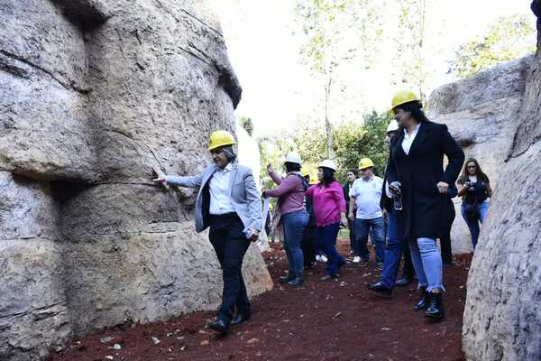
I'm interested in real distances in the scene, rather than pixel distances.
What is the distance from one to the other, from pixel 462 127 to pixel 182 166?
6.01 metres

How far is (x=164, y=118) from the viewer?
5.86 meters

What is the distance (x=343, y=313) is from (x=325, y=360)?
1409 mm

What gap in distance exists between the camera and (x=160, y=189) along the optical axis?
18.7ft

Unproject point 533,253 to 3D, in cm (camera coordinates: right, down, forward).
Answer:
(149, 41, 264)

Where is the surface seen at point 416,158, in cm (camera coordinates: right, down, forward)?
(140, -21, 445)

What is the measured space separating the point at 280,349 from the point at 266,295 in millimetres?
2252

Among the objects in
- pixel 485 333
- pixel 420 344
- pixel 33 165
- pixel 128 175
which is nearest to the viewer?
pixel 485 333

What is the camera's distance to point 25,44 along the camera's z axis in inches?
182

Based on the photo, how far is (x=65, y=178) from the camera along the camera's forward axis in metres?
5.05

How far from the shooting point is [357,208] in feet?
27.0

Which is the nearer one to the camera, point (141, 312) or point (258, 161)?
point (141, 312)

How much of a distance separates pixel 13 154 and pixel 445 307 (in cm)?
445

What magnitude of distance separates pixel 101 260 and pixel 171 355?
1.52 m

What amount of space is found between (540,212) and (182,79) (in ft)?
15.1

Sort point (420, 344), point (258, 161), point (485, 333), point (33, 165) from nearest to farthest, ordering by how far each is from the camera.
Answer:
point (485, 333) < point (420, 344) < point (33, 165) < point (258, 161)

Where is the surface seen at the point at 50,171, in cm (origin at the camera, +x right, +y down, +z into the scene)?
(-227, -10, 477)

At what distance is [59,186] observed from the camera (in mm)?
5258

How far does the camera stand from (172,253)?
18.2ft

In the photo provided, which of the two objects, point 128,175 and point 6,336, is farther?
point 128,175

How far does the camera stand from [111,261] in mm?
5270

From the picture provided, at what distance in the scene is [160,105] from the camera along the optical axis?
5828 mm
